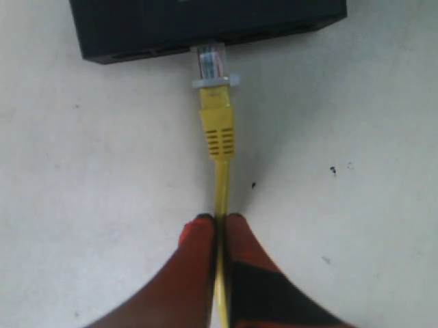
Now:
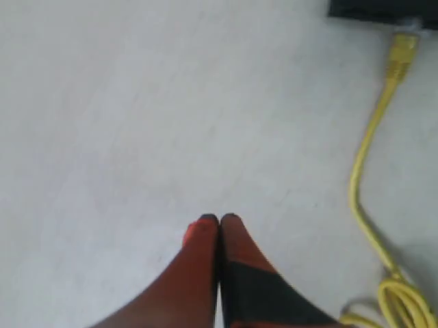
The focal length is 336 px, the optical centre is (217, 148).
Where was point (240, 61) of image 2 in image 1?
out of view
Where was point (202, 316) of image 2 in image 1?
on the gripper
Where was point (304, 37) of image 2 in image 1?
out of view
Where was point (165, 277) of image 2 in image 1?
on the gripper
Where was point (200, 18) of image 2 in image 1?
out of view
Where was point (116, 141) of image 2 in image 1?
out of view
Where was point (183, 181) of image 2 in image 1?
out of view
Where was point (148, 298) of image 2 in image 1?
on the gripper
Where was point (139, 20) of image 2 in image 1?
out of view
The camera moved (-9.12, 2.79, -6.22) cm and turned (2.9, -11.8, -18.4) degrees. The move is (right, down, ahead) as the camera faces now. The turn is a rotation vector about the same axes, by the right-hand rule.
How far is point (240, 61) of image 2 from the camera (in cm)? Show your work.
In image 1: out of view, so can't triangulate
Depth ≈ 20.3 cm
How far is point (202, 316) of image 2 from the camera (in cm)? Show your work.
In image 1: it moves with the camera, so can't triangulate
Depth ≈ 6.1 cm
